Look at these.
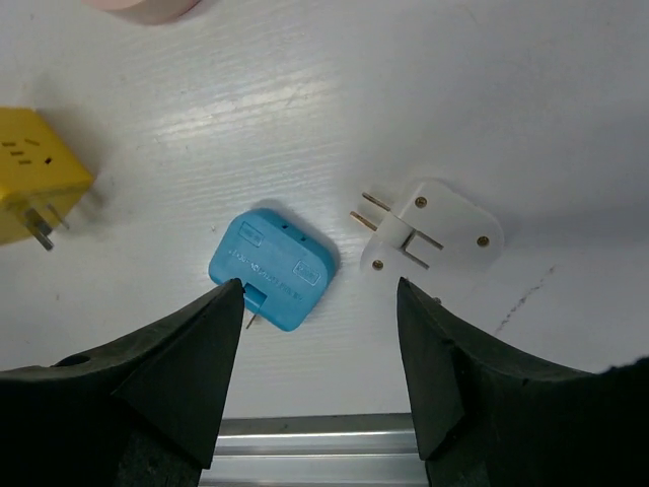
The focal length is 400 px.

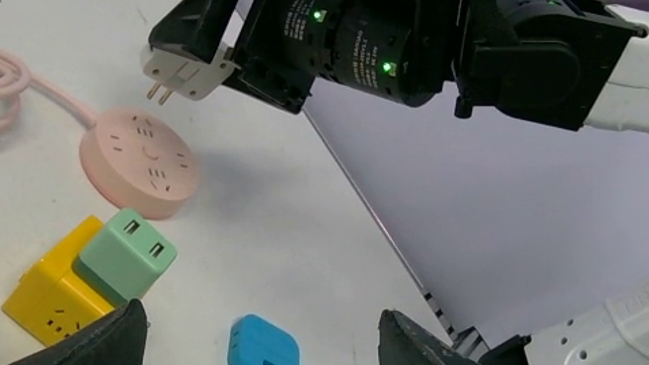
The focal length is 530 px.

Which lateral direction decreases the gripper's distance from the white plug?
Left
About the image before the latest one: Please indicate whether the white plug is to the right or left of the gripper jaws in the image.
Right
